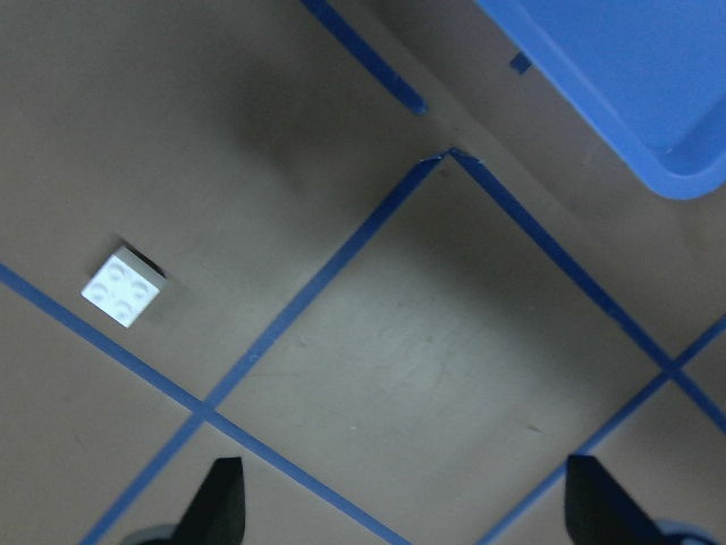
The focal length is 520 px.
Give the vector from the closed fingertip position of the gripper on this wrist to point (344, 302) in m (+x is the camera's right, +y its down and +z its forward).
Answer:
(-0.027, -0.038, 0.179)

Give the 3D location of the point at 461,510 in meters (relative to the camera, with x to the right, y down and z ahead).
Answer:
(0.072, 0.183, 0.403)

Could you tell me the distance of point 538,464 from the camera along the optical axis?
0.40 metres

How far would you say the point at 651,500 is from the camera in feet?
1.38

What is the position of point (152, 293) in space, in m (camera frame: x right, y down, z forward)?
(-0.133, 0.013, 0.323)

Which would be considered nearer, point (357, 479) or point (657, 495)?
point (357, 479)

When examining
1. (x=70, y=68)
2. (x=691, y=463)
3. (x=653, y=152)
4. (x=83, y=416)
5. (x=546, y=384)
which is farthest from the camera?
(x=691, y=463)

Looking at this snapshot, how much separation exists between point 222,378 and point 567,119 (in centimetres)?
27.3

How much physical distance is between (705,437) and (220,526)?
41.6 centimetres

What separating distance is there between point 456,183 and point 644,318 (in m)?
0.17

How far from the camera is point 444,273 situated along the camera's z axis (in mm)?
340

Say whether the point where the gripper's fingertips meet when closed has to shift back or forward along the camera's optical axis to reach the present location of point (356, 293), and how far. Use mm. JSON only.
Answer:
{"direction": "forward", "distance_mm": 178}

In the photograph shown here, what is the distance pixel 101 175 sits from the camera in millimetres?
299

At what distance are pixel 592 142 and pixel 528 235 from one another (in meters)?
0.07

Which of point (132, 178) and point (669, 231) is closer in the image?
point (132, 178)

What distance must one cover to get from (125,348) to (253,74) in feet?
0.61

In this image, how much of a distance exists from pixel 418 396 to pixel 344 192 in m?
0.15

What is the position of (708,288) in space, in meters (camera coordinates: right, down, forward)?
(0.238, 0.012, 0.365)

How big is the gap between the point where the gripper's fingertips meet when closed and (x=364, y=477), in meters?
0.24

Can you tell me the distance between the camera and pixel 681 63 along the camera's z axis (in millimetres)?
311

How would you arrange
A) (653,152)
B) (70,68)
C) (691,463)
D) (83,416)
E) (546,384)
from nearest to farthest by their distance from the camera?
(70,68) → (653,152) → (83,416) → (546,384) → (691,463)

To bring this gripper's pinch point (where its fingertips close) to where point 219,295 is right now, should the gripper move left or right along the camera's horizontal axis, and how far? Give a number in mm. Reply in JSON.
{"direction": "left", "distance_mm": 105}

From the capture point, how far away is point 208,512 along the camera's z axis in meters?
0.12

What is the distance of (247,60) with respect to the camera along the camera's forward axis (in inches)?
11.36

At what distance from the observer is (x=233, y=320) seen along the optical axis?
33.5 cm

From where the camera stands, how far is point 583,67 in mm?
306

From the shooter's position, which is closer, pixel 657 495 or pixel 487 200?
pixel 487 200
